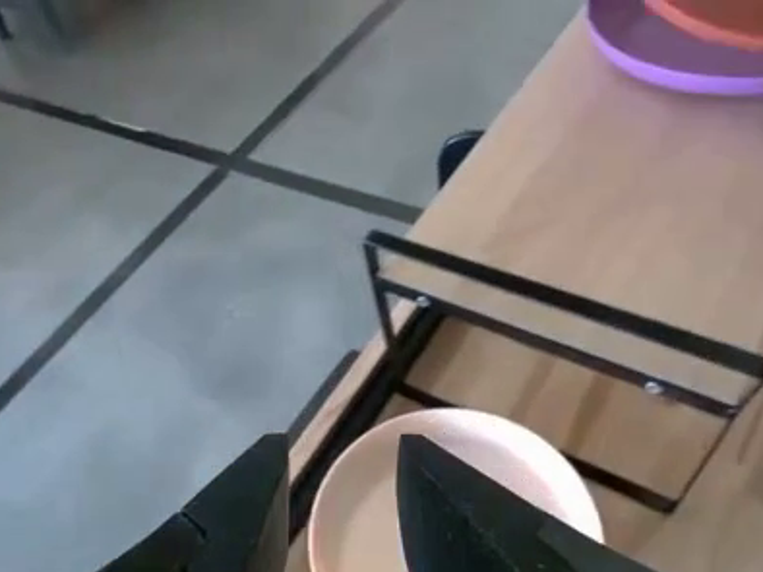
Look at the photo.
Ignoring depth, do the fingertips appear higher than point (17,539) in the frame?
yes

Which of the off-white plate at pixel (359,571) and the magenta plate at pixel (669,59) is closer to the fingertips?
the off-white plate

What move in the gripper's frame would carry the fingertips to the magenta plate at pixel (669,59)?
right: 24.1 cm, up: 10.0 cm, forward: 36.4 cm

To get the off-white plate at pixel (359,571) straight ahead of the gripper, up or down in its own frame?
down

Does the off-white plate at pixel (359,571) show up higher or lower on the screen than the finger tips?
lower

